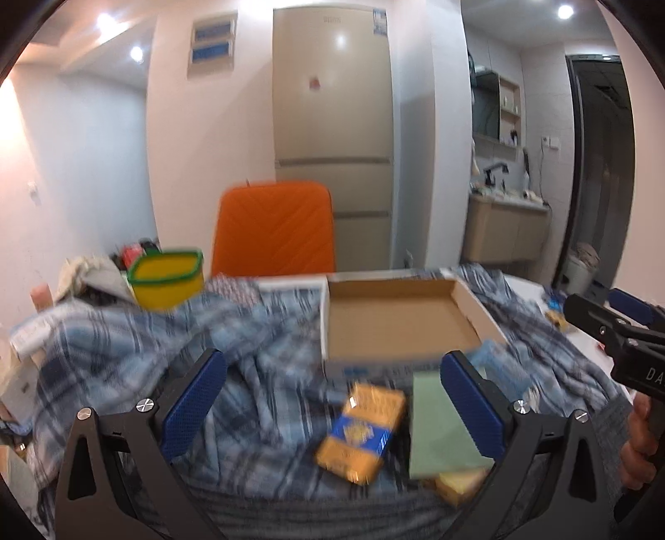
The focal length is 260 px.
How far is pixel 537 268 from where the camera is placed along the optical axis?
157.9 cm

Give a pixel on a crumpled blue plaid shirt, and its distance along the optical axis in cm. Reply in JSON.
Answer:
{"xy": [125, 345], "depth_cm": 14.7}

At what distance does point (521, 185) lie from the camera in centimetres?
162.4

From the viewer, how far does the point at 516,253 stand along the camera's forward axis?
55.71 inches

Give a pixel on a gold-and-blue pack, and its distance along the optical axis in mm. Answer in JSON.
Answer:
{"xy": [362, 432], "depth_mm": 185}

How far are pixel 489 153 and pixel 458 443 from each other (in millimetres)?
2052

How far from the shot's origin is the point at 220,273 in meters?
0.72

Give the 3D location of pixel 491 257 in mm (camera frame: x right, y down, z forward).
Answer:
(1025, -125, 1399)

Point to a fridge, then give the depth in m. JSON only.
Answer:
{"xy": [333, 137], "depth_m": 0.946}

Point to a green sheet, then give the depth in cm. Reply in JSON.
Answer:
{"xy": [441, 432], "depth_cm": 16.9}

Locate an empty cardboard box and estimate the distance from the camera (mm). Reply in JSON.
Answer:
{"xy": [395, 320], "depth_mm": 382}

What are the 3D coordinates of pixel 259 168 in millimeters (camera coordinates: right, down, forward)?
(-435, -663, 1408)

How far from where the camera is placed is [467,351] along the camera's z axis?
0.867ft

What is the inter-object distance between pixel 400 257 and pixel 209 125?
1.53m

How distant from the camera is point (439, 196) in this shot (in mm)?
1190

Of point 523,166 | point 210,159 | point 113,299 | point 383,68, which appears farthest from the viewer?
point 523,166

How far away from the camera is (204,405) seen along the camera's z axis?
3.24 inches

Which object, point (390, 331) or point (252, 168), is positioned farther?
point (252, 168)

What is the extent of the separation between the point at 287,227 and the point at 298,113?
571 millimetres

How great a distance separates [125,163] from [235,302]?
128.51 inches

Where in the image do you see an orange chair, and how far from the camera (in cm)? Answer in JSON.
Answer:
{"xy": [272, 229], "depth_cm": 68.7}

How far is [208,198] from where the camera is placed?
56.46 inches

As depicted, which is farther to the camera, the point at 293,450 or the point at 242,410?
the point at 242,410
